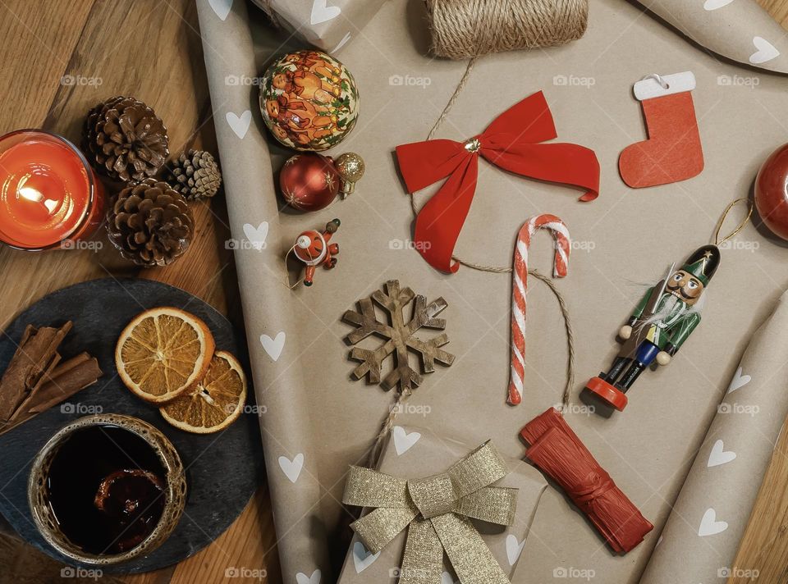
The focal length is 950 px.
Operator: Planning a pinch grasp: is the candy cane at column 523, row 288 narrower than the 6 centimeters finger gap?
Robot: Yes.
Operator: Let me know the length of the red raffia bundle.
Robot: 10.2 centimeters.
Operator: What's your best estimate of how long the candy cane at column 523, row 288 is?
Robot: 12.5 centimeters.
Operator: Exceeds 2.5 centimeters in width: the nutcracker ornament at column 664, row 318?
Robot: Yes.
